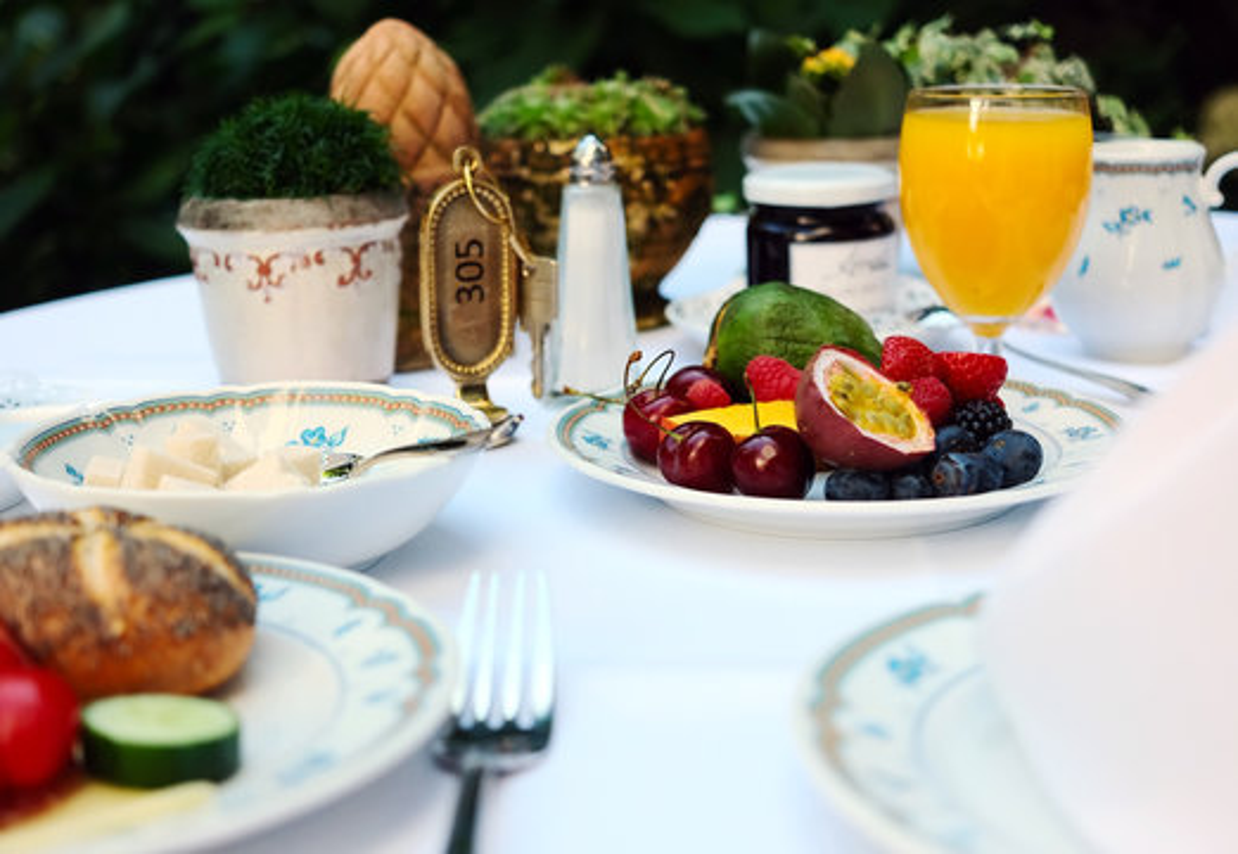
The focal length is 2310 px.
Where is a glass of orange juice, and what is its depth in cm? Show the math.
Pixel: (994, 193)
Edge pixels: (983, 347), (1002, 86)
Size in the image = √((1002 - 983)² + (347 - 86)²) = 262 px
Physical size ≈ 11.1 cm
Distance = focal length · physical size / size in the image = 2310 · 11.1 / 262 = 97.9 cm
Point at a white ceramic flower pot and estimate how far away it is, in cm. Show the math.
Pixel: (297, 285)
Edge pixels: (190, 259), (397, 307)
Size in the image = √((397 - 190)² + (307 - 259)²) = 212 px
Physical size ≈ 8.8 cm
Distance = focal length · physical size / size in the image = 2310 · 8.8 / 212 = 95.9 cm
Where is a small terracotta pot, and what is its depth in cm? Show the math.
Pixel: (643, 188)
Edge pixels: (487, 164), (703, 221)
Size in the image = √((703 - 487)² + (221 - 164)²) = 223 px
Physical size ≈ 10.5 cm
Distance = focal length · physical size / size in the image = 2310 · 10.5 / 223 = 108.8 cm
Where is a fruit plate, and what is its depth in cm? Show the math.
Pixel: (852, 518)
Edge pixels: (568, 461), (1108, 447)
Size in the image = √((1108 - 568)² + (461 - 447)²) = 540 px
Physical size ≈ 19.5 cm
Distance = focal length · physical size / size in the image = 2310 · 19.5 / 540 = 83.4 cm
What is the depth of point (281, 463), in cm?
77.7
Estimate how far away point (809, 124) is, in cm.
114.8
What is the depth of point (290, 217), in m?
0.944
